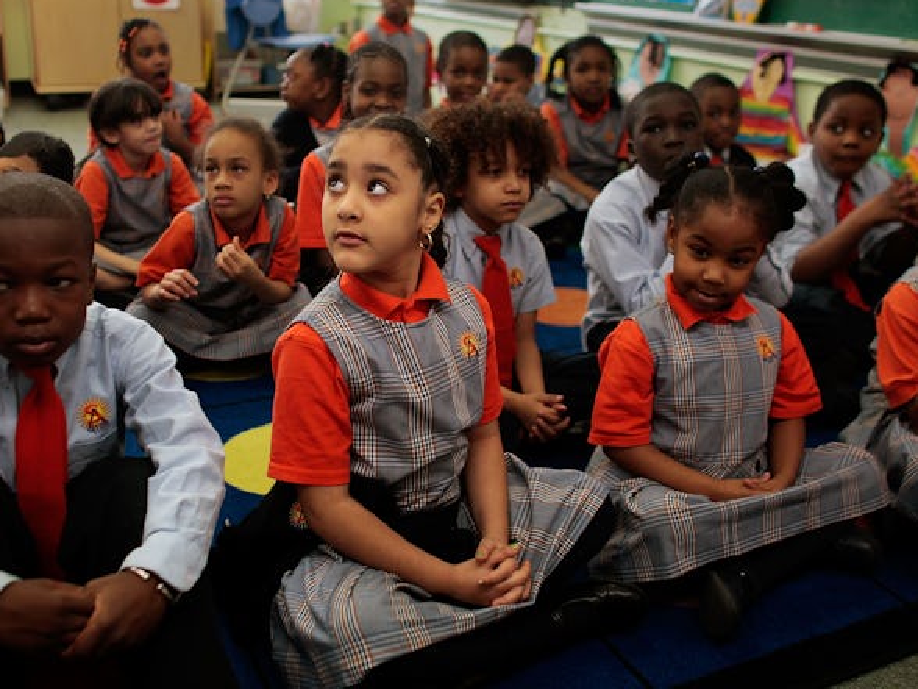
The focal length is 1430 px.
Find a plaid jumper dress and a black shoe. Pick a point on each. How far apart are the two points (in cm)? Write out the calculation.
Plaid jumper dress: at (722, 446), depth ≈ 216.2 cm
Black shoe: at (601, 608), depth ≈ 198.9 cm
Gap in the image plane ≈ 29.4 cm
Depth gap = 216.2 − 198.9 = 17.3 cm
Total distance = √(gap in the image plane² + depth gap²) = √(29.4² + 17.3²) = 34.1 cm
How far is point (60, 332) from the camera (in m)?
1.733
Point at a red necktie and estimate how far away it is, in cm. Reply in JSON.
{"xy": [42, 466], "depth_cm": 177.0}
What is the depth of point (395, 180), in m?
1.901
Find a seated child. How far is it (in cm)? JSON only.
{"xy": [723, 417], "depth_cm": 214.4}
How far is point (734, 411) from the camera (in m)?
2.146
